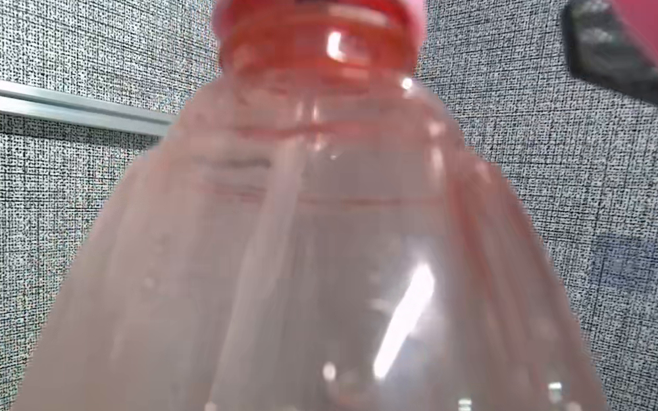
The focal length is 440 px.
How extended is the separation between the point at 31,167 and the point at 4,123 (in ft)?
0.165

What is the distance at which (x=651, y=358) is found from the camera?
611mm

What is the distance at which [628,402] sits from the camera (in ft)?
2.027

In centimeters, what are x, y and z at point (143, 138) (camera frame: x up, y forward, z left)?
(8.4, 56.5, 24.9)

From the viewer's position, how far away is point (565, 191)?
26.18 inches

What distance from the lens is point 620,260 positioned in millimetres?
631

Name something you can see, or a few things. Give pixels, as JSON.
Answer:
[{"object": "clear pink spray bottle", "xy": [320, 334]}]

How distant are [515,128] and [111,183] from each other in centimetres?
56.2

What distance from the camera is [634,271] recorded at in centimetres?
62.5

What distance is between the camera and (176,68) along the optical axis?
1.984 feet

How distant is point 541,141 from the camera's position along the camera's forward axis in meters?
0.681

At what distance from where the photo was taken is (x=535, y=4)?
0.692 meters

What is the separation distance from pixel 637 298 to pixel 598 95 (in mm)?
244

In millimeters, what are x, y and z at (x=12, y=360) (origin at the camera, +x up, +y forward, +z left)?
(-165, 431, 363)
